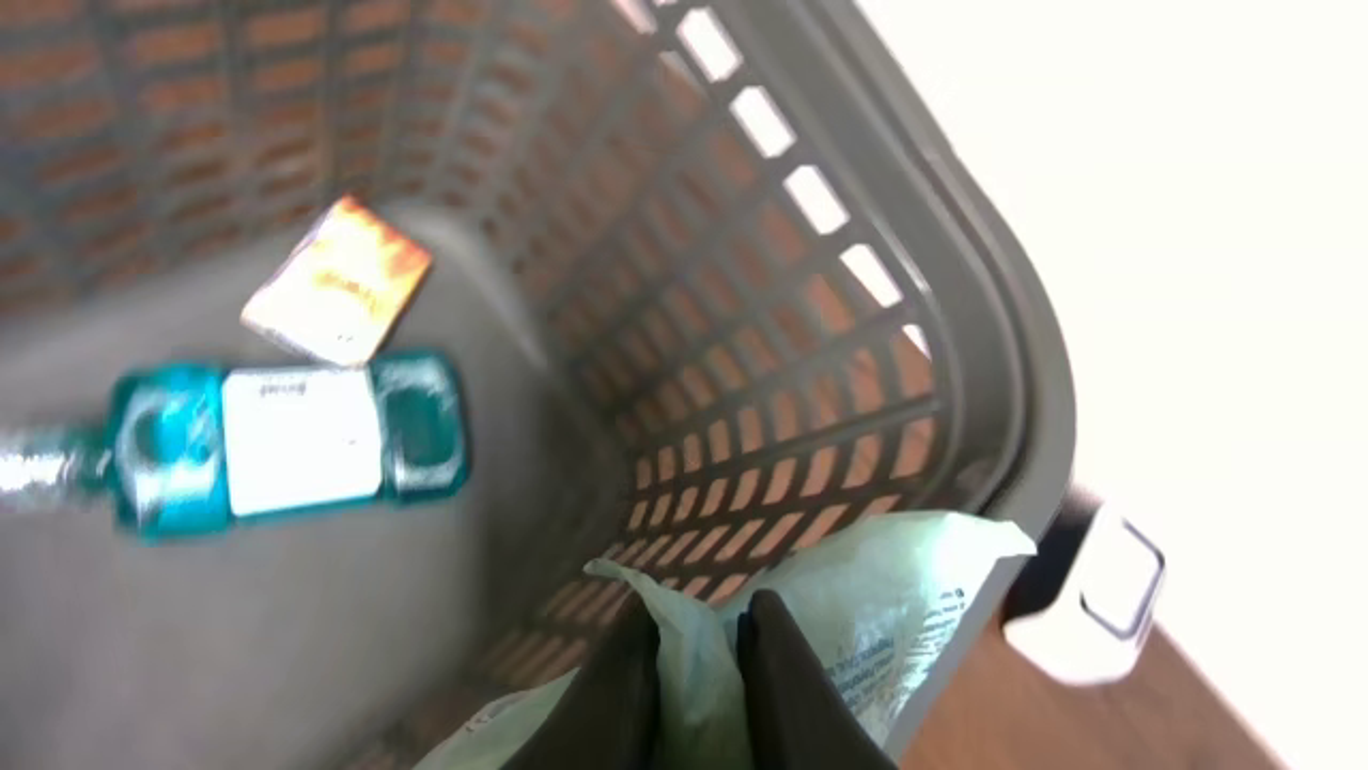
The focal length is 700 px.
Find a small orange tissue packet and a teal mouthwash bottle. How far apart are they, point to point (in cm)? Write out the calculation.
Small orange tissue packet: pixel (325, 309), depth ≈ 33.8 cm
Teal mouthwash bottle: pixel (225, 448), depth ≈ 28.8 cm
Offset across the image ≈ 6.6 cm
Depth offset = 33.8 − 28.8 = 5.0 cm
Total distance = √(offset across the image² + depth offset²) = √(6.6² + 5.0²) = 8.3 cm
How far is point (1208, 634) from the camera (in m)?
0.627
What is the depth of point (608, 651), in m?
0.075
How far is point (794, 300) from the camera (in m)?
0.279
